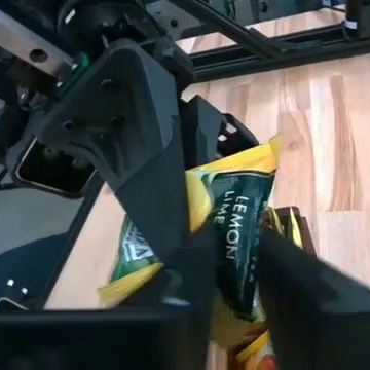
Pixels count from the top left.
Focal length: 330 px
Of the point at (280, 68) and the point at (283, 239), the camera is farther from the point at (280, 68).
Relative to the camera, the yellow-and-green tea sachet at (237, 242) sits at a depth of 10 cm.
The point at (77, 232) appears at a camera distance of 42 cm.
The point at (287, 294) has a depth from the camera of 8 cm.
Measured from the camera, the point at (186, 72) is 17 cm away.
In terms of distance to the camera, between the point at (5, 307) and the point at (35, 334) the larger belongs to the point at (5, 307).
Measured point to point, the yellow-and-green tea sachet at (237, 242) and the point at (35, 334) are 7 cm apart.
